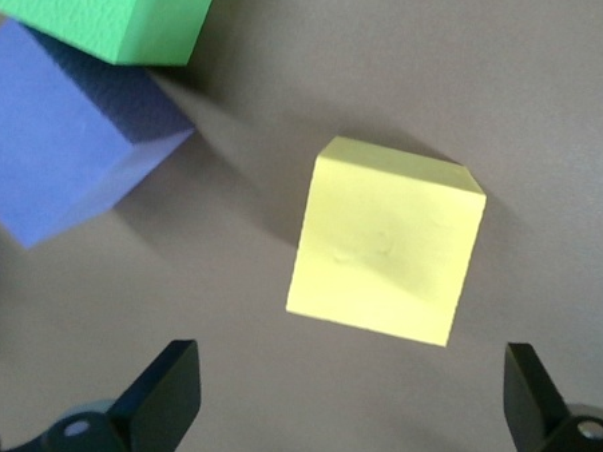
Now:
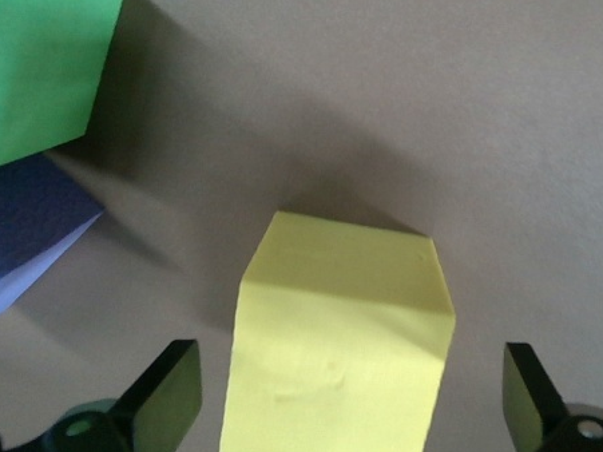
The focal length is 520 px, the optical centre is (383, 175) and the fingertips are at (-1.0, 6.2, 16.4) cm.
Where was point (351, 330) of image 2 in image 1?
[400, 204]
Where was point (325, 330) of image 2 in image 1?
[380, 203]
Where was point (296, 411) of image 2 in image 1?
[351, 272]
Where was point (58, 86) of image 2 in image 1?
[179, 13]
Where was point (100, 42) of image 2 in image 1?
out of view
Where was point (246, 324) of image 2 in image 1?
[318, 194]
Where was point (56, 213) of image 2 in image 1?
[165, 118]
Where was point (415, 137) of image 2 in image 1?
[455, 78]
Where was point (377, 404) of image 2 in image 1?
[418, 269]
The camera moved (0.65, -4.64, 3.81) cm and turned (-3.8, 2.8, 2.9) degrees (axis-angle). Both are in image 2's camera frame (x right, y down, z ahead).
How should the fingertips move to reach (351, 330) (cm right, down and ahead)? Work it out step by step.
Match in image 1: (400, 204)
Lens distortion: small
Corrected for the turn = (400, 204) rotated by (3.8, -2.8, -2.9) degrees = (375, 169)
Disparity in y = 169 − 330 = -161 px
Pixels from centre = 169 − 175 = -6 px
Depth = (focal length × move down − pixels from centre × move ahead) ÷ disparity = (520 × (-4.64) − (-6) × 3.81) ÷ (-161) = (-2412.8 − (-22.86)) ÷ (-161) = -2389.94 ÷ (-161) = 14.8 cm
Right of the camera = (x − centre x) × depth ÷ focal length = (351 − 383) × 14.8 ÷ 520 = -0.9 cm
Down from the camera = (y − centre y) × depth ÷ focal length = (330 − 175) × 14.8 ÷ 520 = 4.4 cm
From the fingertips = (right, down, depth) − fingertips = (-0.9, 4.4, 14.8) − (-1.0, 6.2, 16.4) = (0.1, -1.8, -1.6) cm
If I closed now, would that point be between the fingertips? no
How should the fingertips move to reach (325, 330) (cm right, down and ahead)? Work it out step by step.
Match in image 1: (380, 203)
Lens distortion: small
Corrected for the turn = (380, 203) rotated by (3.8, -2.8, -2.9) degrees = (355, 169)
Disparity in y = 169 − 330 = -161 px
Pixels from centre = 169 − 175 = -6 px
Depth = (focal length × move down − pixels from centre × move ahead) ÷ disparity = (520 × (-4.64) − (-6) × 3.81) ÷ (-161) = (-2412.8 − (-22.86)) ÷ (-161) = -2389.94 ÷ (-161) = 14.8 cm
Right of the camera = (x − centre x) × depth ÷ focal length = (325 − 383) × 14.8 ÷ 520 = -1.7 cm
Down from the camera = (y − centre y) × depth ÷ focal length = (330 − 175) × 14.8 ÷ 520 = 4.4 cm
From the fingertips = (right, down, depth) − fingertips = (-1.7, 4.4, 14.8) − (-1.0, 6.2, 16.4) = (-0.7, -1.8, -1.6) cm
If I closed now, would that point be between the fingertips? no
